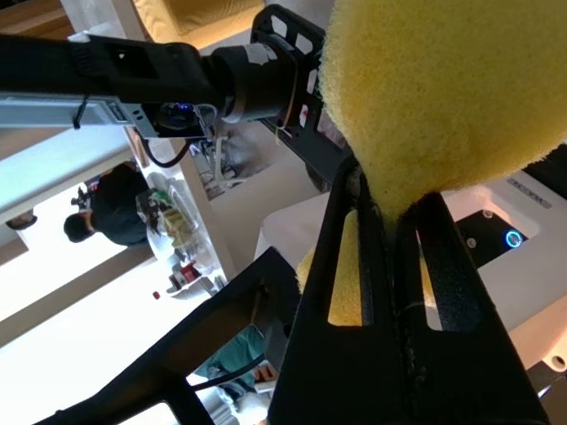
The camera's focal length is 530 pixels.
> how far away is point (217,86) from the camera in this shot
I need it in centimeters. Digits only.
56.0
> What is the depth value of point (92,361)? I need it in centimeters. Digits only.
371.0
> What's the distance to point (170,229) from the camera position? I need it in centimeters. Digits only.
180.3
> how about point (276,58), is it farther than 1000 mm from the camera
no
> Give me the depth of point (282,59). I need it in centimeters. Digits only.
59.9
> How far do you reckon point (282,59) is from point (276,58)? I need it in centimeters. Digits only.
0.8
